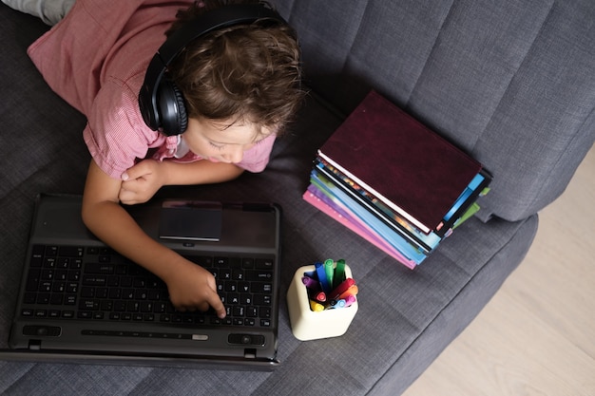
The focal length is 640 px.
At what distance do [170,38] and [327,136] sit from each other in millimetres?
448

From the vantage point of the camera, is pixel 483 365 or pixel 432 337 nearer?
pixel 432 337

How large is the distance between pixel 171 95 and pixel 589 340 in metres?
1.16

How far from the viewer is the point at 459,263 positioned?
1116 mm

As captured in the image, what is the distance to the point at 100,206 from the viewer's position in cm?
103

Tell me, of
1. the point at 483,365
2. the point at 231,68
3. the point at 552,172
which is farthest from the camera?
the point at 483,365

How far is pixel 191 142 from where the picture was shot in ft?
3.30

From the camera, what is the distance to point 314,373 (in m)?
0.99

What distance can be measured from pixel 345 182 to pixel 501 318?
2.20 ft

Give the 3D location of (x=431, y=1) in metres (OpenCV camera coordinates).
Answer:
(0.21, -0.31, 1.00)

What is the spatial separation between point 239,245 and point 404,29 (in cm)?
45

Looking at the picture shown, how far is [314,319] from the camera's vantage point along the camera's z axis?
0.94 meters

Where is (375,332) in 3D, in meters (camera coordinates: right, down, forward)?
(0.13, 0.22, 1.04)

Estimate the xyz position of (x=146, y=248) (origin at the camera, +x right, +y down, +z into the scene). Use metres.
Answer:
(-0.24, 0.08, 1.00)

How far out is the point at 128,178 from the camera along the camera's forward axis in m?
1.05

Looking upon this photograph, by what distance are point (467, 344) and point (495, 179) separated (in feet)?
1.75

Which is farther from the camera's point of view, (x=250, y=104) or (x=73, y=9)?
(x=73, y=9)

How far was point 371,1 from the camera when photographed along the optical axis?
1.07 meters

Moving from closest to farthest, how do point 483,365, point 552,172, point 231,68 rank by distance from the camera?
point 231,68
point 552,172
point 483,365

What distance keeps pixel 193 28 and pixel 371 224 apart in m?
0.45

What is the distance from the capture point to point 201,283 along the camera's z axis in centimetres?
98

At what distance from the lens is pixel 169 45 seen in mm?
848

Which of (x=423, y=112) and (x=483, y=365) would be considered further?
(x=483, y=365)
